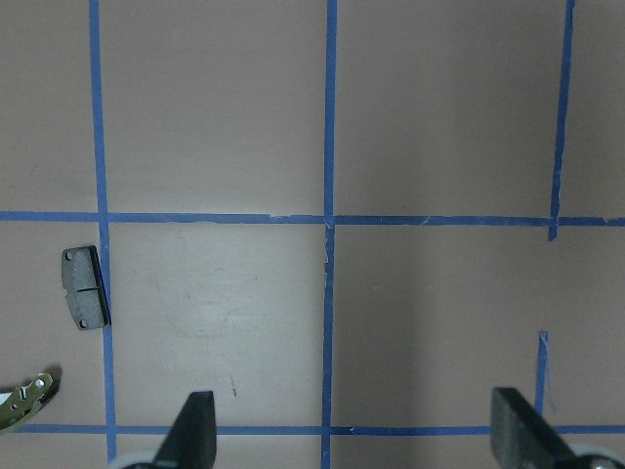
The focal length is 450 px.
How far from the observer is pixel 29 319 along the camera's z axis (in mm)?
491

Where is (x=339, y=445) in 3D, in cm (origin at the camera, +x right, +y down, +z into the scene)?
(2.8, 23.7, 51.5)

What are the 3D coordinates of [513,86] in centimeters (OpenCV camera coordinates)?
(20.6, -15.6, 47.1)

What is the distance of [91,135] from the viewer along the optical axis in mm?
470

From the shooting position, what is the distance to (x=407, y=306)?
0.497 metres

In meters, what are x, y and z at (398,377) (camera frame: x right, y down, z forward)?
(0.094, 0.158, 0.507)

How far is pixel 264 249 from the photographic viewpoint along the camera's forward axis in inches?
19.17

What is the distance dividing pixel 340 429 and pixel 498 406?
0.409 metres

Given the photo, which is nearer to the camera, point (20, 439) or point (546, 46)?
point (546, 46)

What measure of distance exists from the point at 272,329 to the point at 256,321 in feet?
0.066

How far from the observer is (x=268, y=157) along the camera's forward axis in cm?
47.6

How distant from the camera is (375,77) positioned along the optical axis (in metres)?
0.468

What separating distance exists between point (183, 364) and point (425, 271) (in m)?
0.285

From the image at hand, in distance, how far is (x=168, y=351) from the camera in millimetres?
498

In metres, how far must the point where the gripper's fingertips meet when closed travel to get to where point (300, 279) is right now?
0.333

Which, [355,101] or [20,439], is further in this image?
[20,439]

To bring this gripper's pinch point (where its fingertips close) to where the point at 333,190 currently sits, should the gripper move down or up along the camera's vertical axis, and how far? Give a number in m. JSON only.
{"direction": "up", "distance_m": 0.107}

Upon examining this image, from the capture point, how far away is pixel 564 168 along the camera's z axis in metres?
0.482

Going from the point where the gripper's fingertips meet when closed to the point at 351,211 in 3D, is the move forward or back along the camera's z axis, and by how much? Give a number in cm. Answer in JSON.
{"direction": "forward", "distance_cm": 32.4}

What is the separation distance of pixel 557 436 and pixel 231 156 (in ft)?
1.352

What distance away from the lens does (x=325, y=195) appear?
48.1 cm

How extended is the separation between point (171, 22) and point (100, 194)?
0.191 m

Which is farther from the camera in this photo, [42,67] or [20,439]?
[20,439]

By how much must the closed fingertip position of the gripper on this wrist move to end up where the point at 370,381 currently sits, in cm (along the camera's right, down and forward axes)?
(5.0, 10.5, 34.6)

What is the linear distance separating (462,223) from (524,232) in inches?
2.72
